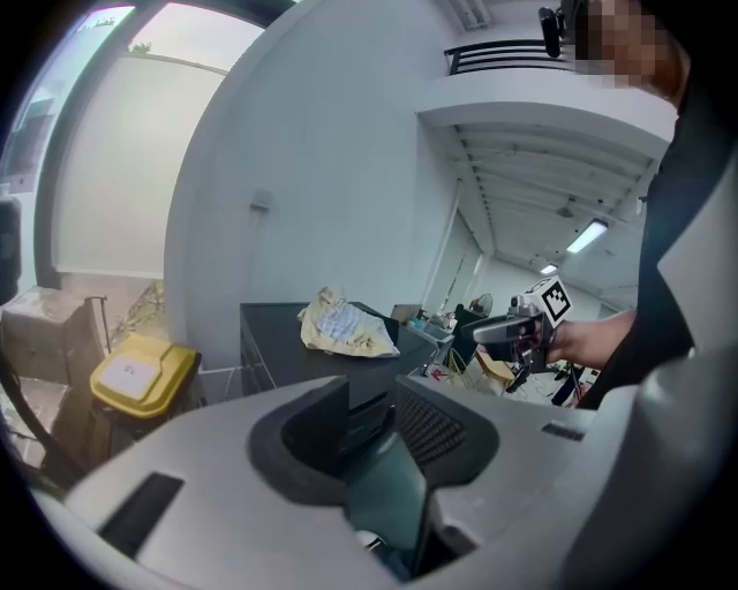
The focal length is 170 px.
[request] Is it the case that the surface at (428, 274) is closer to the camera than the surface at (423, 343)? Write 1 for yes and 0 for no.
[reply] 0
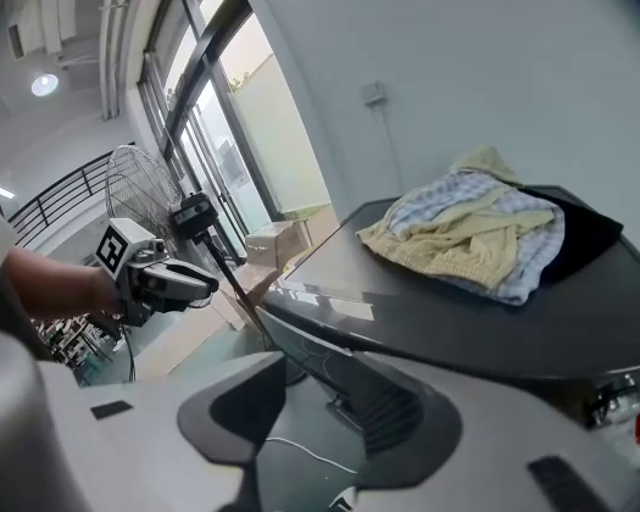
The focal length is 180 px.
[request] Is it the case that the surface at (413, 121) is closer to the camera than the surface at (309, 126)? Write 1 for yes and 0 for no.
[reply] 1
